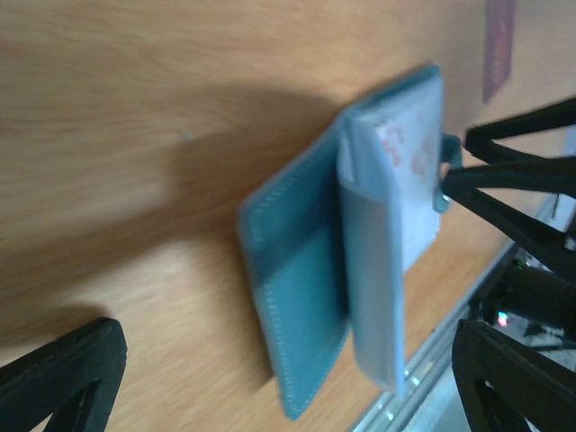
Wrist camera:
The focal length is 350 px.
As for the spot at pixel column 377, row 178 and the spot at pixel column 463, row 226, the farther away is the spot at pixel column 463, row 226.
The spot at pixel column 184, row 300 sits 0.112 metres from the camera.
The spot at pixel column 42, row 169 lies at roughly 0.077 metres from the camera.
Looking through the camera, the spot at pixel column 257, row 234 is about 0.105 metres away.
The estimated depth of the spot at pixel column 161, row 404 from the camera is 0.116 metres.
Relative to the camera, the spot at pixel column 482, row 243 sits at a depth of 0.349 metres.
